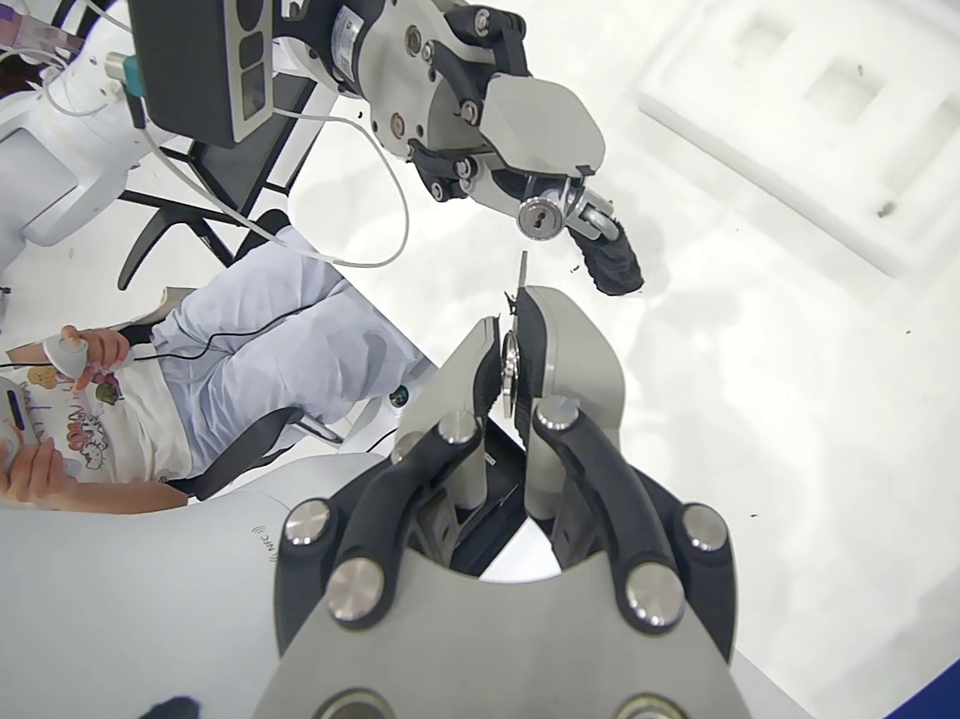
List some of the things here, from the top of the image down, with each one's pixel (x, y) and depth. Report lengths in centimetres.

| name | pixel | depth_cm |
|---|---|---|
| black chair | [237, 176] | 102.9 |
| black chair | [257, 447] | 65.9 |

